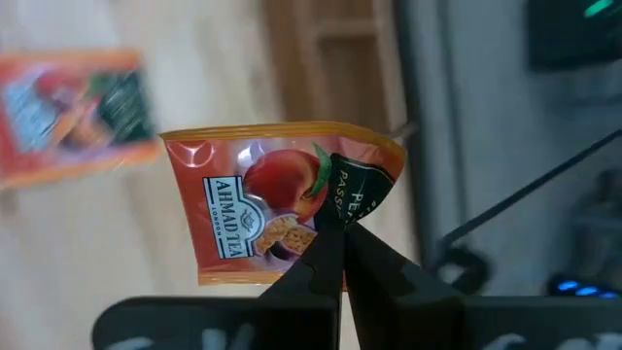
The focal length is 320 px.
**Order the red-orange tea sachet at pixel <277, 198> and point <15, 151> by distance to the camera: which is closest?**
The red-orange tea sachet at pixel <277, 198>.

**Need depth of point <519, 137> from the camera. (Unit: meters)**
Around 2.222 meters.

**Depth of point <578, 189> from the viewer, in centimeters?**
Around 287.5 centimeters.

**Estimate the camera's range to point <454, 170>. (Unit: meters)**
Around 1.823 meters.

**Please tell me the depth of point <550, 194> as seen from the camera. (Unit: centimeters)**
Around 256.7 centimeters.

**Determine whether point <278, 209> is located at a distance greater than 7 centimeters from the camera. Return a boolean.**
True

